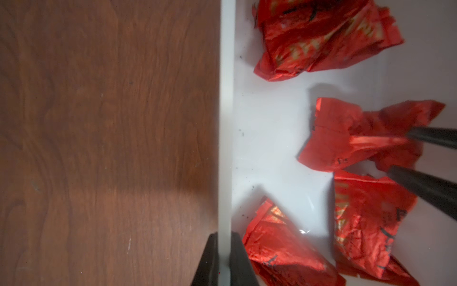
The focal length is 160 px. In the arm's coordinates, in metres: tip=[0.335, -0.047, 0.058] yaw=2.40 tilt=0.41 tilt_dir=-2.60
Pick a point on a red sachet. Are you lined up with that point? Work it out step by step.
Red sachet: at (286, 260)
Where the gripper would land: (226, 235)
Offset right in the picture ≈ 0.053 m
Offset up in the picture ≈ -0.041 m
Picture right, in the arm's axes = (cos(yaw), sin(yaw)) = (cos(2.40), sin(2.40)) = (-0.737, 0.675)
Picture up, in the arm's axes = (-sin(yaw), cos(yaw)) = (-0.675, -0.737)
Move = offset right × picture right + offset up × picture up = 0.053 × (-0.737, 0.675) + (-0.041) × (-0.675, -0.737) = (-0.011, 0.066) m
New position = tip + move = (0.335, -0.047) + (-0.011, 0.066) = (0.324, 0.019) m
Length of the move = √((-0.011)² + 0.066²) = 0.067 m
Lined up (within 0.02 m)? 0.067 ≥ 0.02, so no
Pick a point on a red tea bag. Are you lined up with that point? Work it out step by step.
Red tea bag: at (373, 203)
Where the gripper would land: (226, 235)
Offset right in the picture ≈ 0.132 m
Offset up in the picture ≈ -0.002 m
Picture right, in the arm's axes = (cos(yaw), sin(yaw)) = (cos(2.40), sin(2.40)) = (-0.737, 0.675)
Picture up, in the arm's axes = (-sin(yaw), cos(yaw)) = (-0.675, -0.737)
Move = offset right × picture right + offset up × picture up = 0.132 × (-0.737, 0.675) + (-0.002) × (-0.675, -0.737) = (-0.096, 0.091) m
New position = tip + move = (0.335, -0.047) + (-0.096, 0.091) = (0.239, 0.044) m
Length of the move = √((-0.096)² + 0.091²) = 0.132 m
Lined up (within 0.02 m)? 0.132 ≥ 0.02, so no
